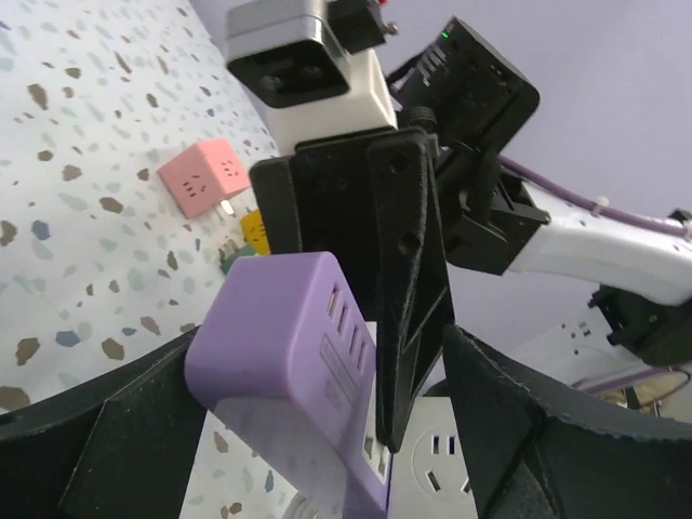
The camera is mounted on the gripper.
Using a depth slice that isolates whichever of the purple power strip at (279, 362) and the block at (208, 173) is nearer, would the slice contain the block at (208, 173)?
no

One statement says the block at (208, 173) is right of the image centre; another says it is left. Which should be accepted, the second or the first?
the second

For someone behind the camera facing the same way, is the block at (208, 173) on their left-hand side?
yes

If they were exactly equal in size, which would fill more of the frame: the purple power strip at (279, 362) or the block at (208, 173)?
the purple power strip

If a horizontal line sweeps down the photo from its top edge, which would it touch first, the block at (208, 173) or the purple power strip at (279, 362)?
the block

